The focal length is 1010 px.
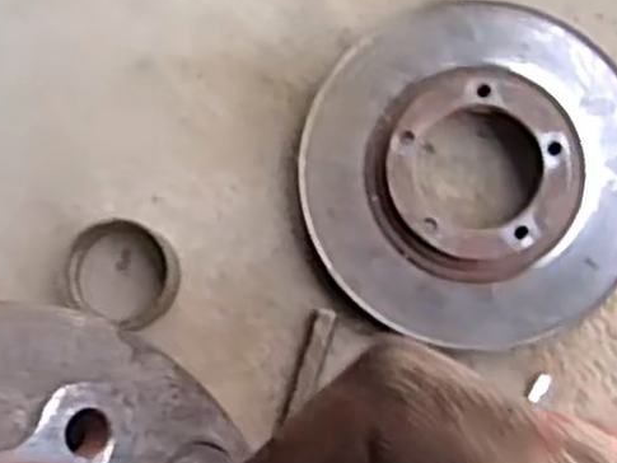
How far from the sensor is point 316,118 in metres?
0.721

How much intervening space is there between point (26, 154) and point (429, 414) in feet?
2.059

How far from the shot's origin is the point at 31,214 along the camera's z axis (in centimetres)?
75.0

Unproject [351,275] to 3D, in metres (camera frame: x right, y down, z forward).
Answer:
(0.030, 0.031, 0.705)

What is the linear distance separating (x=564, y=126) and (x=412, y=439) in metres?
0.561

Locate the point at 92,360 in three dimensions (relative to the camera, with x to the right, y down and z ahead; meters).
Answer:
(-0.051, 0.030, 0.242)

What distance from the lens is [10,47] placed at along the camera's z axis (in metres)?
0.767

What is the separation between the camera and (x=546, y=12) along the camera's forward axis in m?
0.743

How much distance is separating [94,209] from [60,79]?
0.334 ft

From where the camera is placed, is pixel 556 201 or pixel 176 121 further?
pixel 176 121

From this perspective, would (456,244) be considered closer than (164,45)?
Yes

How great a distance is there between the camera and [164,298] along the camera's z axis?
0.709m

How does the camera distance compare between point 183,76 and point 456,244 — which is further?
point 183,76

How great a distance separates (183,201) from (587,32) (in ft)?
1.069

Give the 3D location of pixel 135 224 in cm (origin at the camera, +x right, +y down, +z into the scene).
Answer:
(-12.1, -0.5, 71.6)

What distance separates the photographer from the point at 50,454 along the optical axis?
22.2cm

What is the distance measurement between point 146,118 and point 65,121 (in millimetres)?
60

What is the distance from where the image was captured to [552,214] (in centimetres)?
68.2

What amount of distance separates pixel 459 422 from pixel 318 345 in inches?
21.16

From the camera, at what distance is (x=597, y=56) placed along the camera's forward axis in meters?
0.730

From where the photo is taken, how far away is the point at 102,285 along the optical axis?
73.9 cm
